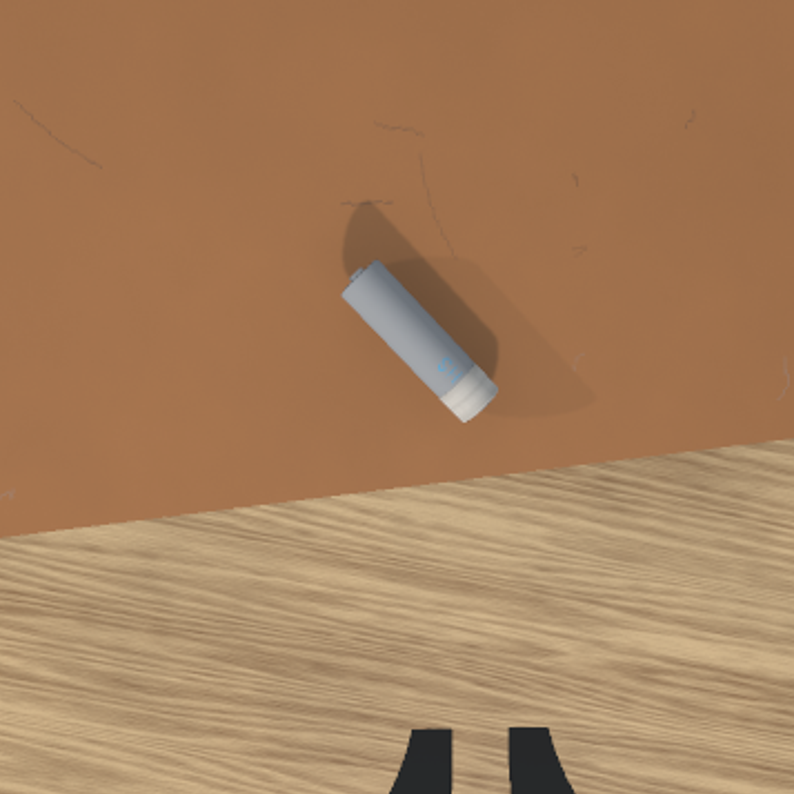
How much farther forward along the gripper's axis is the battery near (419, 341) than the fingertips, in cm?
13.7cm
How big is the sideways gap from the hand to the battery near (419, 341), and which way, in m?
0.016m left
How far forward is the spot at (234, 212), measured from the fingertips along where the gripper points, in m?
0.152m
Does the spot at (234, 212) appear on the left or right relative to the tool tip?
Left
